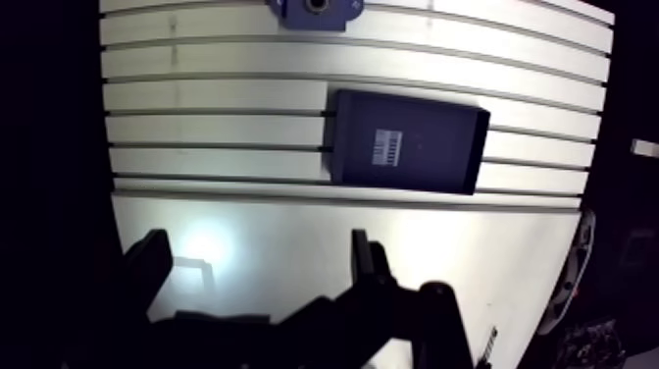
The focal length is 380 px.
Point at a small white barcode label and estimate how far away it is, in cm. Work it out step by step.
Pixel: (387, 145)
Opposite edges: (385, 165), (389, 131)
Span in pixels = sqrt((389 - 385)**2 + (165 - 131)**2) = 34 px
Real span ~ 4.8 cm
Distance from the camera = focal length * real span / span in pixels = 380 * 4.8 / 34 = 53.6 cm
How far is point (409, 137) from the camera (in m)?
0.51
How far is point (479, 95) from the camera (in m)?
0.49
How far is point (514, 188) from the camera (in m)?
0.55
